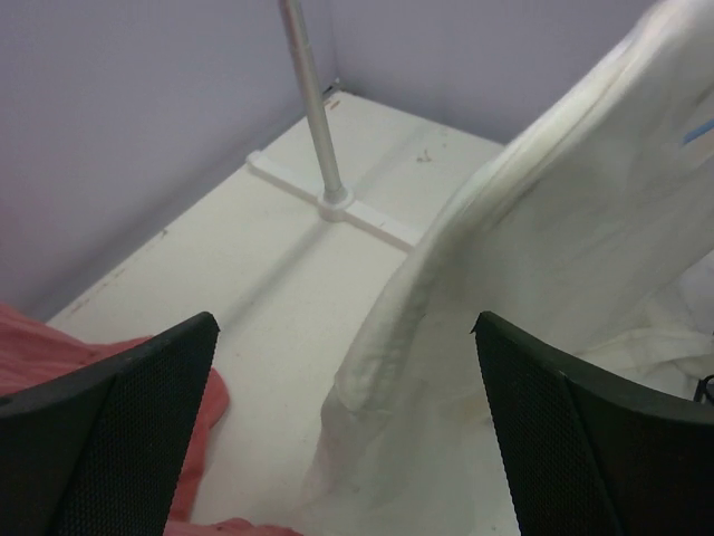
Question: Please identify which of point 39,436 and point 433,25 is nearest the camera.
1. point 39,436
2. point 433,25
Answer: 1. point 39,436

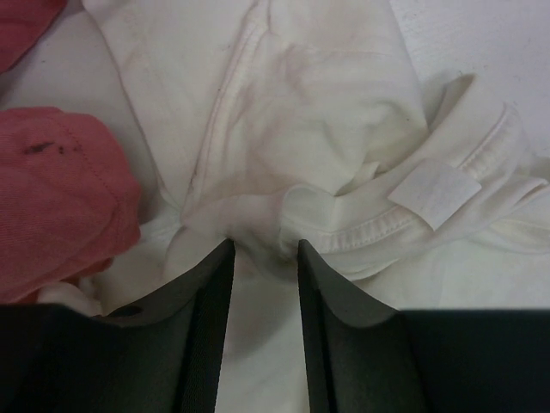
Question: Please identify which of point 262,203 and point 406,151 is nearest the camera.
1. point 262,203
2. point 406,151
Answer: 1. point 262,203

